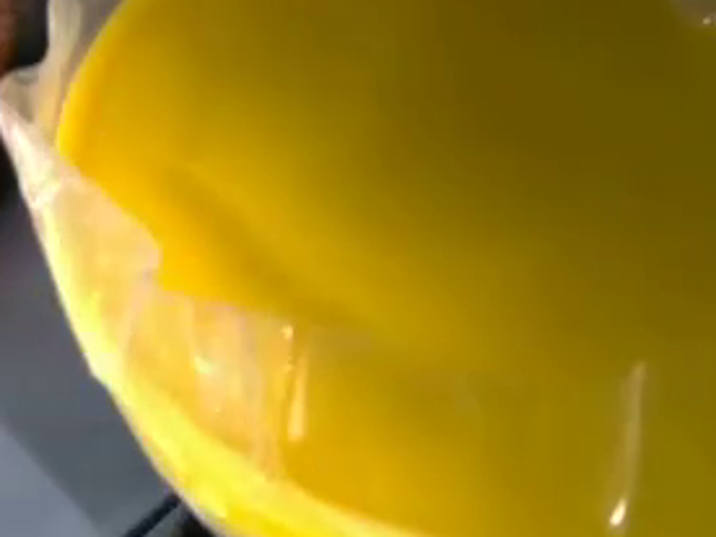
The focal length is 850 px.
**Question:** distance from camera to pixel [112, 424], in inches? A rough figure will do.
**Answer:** 12

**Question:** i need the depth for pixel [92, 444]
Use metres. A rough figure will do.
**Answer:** 0.30

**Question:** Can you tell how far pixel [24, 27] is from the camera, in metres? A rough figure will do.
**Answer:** 0.35

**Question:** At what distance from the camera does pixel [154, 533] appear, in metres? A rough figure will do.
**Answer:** 0.28

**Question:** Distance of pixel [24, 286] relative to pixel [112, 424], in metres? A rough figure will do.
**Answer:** 0.08

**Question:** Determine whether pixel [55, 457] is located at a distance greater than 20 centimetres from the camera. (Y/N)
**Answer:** Y

